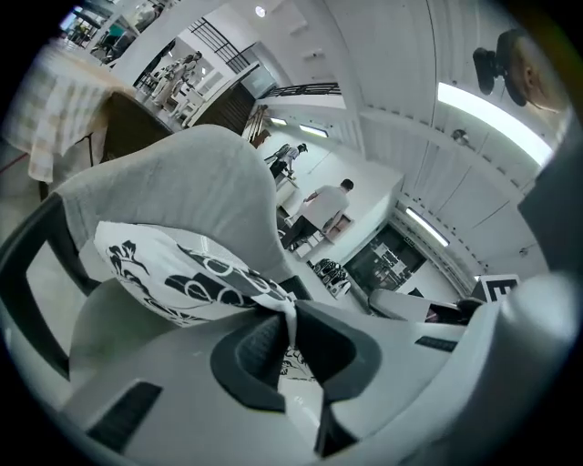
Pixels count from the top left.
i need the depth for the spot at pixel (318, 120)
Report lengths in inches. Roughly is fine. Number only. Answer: 119
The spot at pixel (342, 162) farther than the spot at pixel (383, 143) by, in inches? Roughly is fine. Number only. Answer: 36
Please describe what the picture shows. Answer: A gripper holds a black and white patterned cloth item near a grey chair in a large, bright indoor space with people in the background.
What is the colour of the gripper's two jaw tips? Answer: Black
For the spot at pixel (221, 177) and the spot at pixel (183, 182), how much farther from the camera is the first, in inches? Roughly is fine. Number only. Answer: 2
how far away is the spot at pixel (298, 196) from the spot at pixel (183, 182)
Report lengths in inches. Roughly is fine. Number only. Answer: 123
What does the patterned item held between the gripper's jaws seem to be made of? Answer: It seems to be made of fabric.
